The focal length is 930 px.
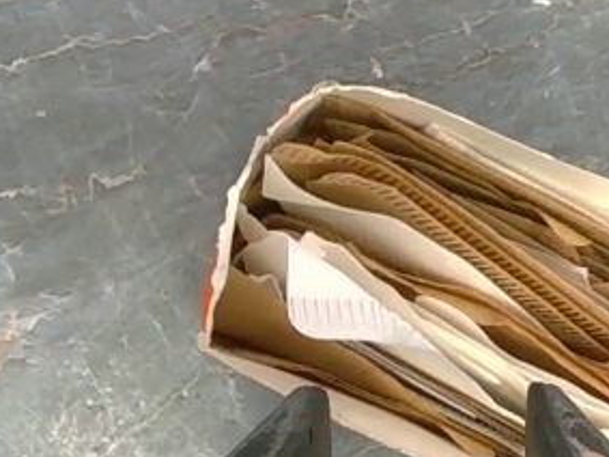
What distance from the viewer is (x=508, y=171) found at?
0.172m

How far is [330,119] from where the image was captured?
0.181 meters

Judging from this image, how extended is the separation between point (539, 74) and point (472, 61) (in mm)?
23

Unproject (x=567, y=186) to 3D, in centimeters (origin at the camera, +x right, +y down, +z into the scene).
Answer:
(4.9, -0.8, 17.1)

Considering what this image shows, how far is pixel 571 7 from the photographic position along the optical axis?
30.2 centimetres

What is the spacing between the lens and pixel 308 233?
6.52 inches

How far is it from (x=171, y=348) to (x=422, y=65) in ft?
0.386

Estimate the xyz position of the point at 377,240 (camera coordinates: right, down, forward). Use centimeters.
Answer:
(1.4, 0.2, 17.2)

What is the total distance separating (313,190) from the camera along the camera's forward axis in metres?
0.171

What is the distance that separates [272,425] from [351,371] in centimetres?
5.0

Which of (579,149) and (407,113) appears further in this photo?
(579,149)

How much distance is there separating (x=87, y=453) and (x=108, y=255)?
60 millimetres

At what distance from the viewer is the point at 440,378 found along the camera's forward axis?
0.168m

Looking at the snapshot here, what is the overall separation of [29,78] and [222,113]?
5.6cm

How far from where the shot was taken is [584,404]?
0.548 ft

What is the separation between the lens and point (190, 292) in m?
0.290

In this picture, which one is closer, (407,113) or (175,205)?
(407,113)

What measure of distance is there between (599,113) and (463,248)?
155 millimetres

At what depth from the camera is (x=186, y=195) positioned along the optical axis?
0.291 m

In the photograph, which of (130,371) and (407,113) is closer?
(407,113)

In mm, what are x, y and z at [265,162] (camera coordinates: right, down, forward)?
(-6, -12, 176)
